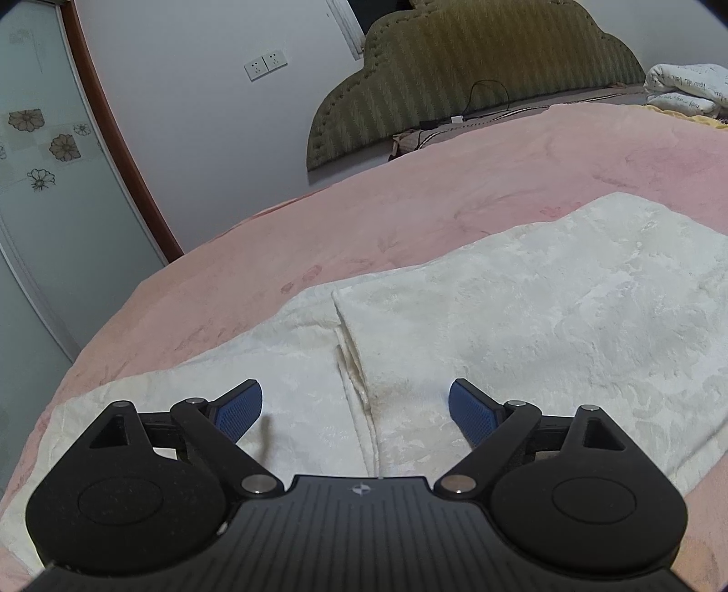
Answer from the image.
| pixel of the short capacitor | short capacitor not visible |
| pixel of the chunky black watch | not found |
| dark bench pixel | not in this picture |
| shallower of the point at x=274, y=140 and the point at x=517, y=575 | the point at x=517, y=575 |
| cream-white pants position in the image | x=523, y=310 |
| nearest pick (the bed at x=455, y=182, the point at x=254, y=551) | the point at x=254, y=551 |
